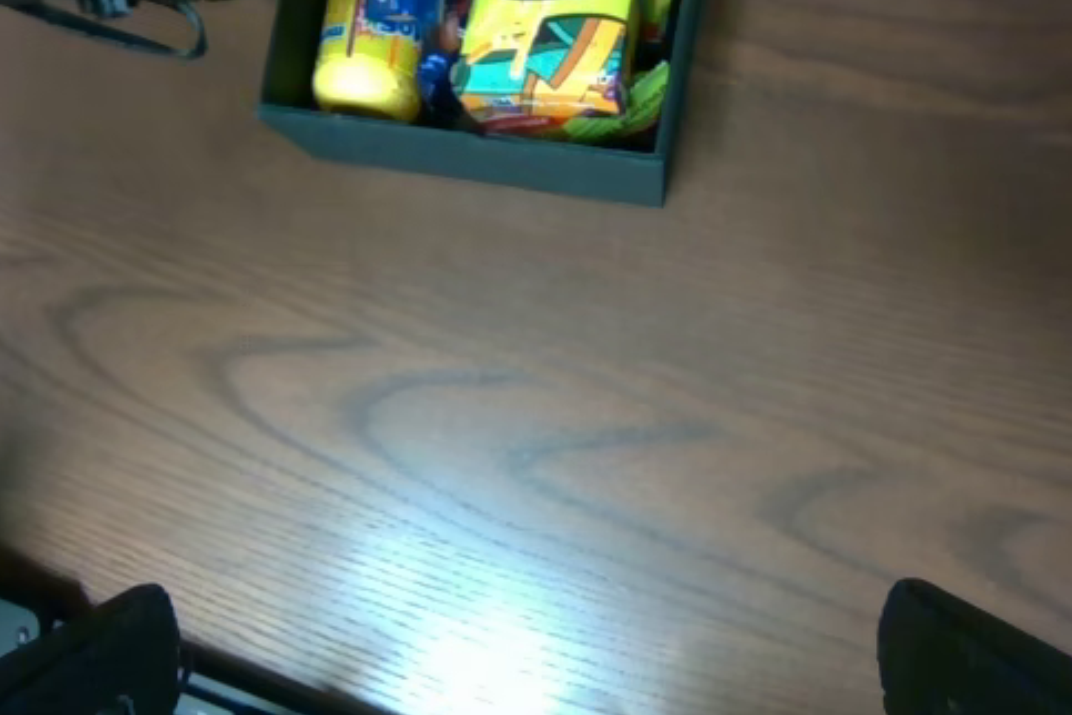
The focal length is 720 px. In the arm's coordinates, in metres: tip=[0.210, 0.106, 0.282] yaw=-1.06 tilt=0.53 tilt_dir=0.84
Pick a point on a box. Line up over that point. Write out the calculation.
Box: at (584, 169)
Going straight down, the gripper lands at: (621, 477)
Offset right in the picture ≈ -0.014 m
Offset up in the picture ≈ 0.150 m
Picture right, in the arm's axes = (cos(yaw), sin(yaw)) = (cos(-1.06), sin(-1.06)) = (0.489, -0.872)
Picture up, in the arm's axes = (-sin(yaw), cos(yaw)) = (0.872, 0.489)
Move = offset right * picture right + offset up * picture up = -0.014 * (0.489, -0.872) + 0.150 * (0.872, 0.489) = (0.124, 0.086) m
Target = tip + move = (0.210, 0.106) + (0.124, 0.086) = (0.334, 0.192) m
Length of the move = sqrt(0.124^2 + 0.086^2) = 0.151 m
Lined up before the move (within 0.02 m)? 0.151 >= 0.02, so no
